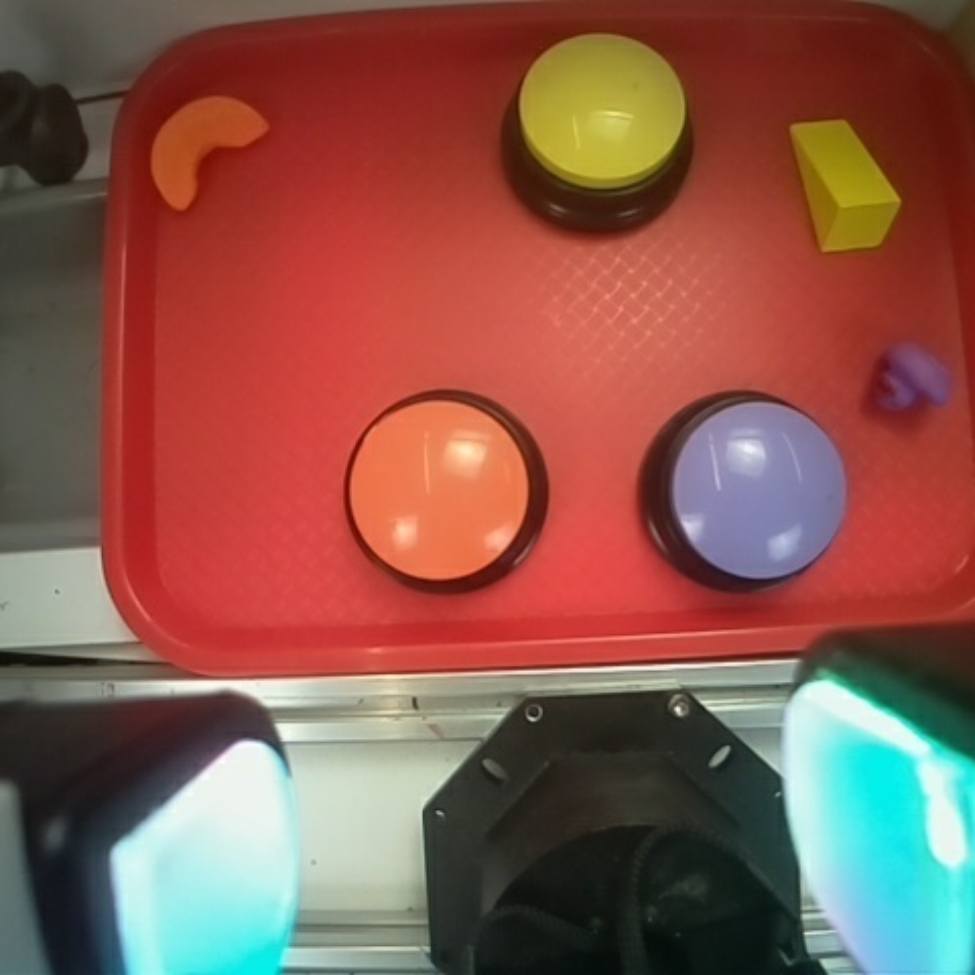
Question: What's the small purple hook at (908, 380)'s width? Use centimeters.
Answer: 3.0 centimeters

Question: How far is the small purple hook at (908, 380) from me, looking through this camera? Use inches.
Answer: 11.5 inches

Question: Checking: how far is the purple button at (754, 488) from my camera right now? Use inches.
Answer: 10.8 inches

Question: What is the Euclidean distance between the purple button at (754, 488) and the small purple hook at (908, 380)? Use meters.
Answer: 0.091 meters

